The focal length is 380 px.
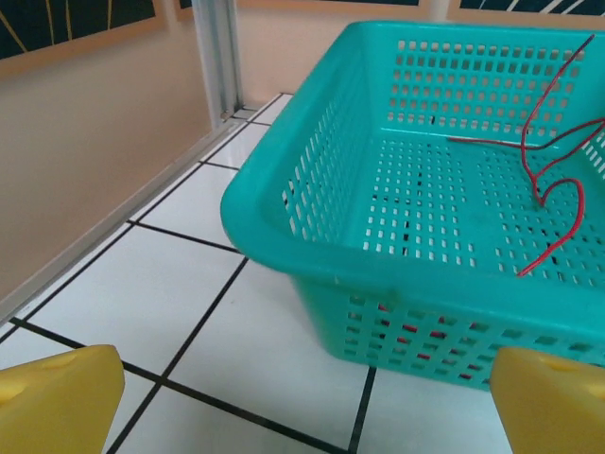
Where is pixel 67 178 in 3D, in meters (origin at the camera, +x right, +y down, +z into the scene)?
(-0.200, -0.044, 0.318)

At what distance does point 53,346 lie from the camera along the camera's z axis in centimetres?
20.5

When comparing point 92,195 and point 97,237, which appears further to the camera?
point 92,195

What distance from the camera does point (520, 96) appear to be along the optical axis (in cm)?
35.8

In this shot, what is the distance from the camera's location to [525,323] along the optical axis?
0.307ft

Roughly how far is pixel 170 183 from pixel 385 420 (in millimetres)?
266

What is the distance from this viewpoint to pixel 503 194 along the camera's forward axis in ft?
1.02

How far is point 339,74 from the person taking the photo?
265 mm

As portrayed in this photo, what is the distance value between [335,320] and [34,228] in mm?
269

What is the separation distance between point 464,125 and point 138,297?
0.34 meters

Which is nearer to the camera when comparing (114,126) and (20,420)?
(20,420)

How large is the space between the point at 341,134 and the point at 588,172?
0.741 ft

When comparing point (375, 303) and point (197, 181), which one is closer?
point (375, 303)

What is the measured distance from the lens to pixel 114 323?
0.22 m

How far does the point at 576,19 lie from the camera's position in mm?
357

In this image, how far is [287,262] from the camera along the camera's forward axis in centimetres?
10.9

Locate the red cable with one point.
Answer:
(580, 205)

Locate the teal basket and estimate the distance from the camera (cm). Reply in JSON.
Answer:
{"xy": [284, 203], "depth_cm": 15.7}

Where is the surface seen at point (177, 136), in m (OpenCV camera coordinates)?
(-0.147, -0.110, 0.443)
